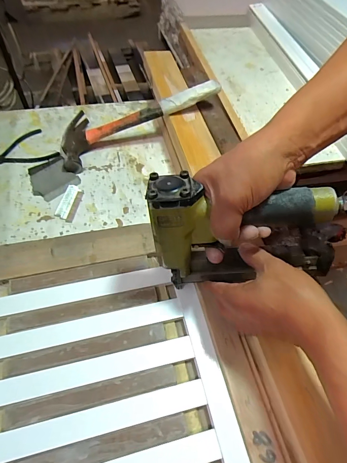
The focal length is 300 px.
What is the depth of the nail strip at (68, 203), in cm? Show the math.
Edges: (77, 186), (62, 219)
Physical span parallel to the image plane ≈ 5.9 cm
Span in pixels = √((77 − 62)² + (219 − 186)²) = 36 px
Depth = focal length × physical span / span in pixels = 300 × 5.9 / 36 = 49.2 cm
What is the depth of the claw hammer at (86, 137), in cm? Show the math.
Edges: (64, 168), (216, 81)
Physical span parallel to the image plane ≈ 31.7 cm
Span in pixels = √((216 − 64)² + (168 − 81)²) = 175 px
Depth = focal length × physical span / span in pixels = 300 × 31.7 / 175 = 54.3 cm
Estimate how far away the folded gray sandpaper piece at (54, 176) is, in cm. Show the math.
Edges: (33, 194), (76, 174)
Physical span parallel to the image plane ≈ 8.1 cm
Span in pixels = √((76 − 33)² + (194 − 174)²) = 47 px
Depth = focal length × physical span / span in pixels = 300 × 8.1 / 47 = 51.7 cm
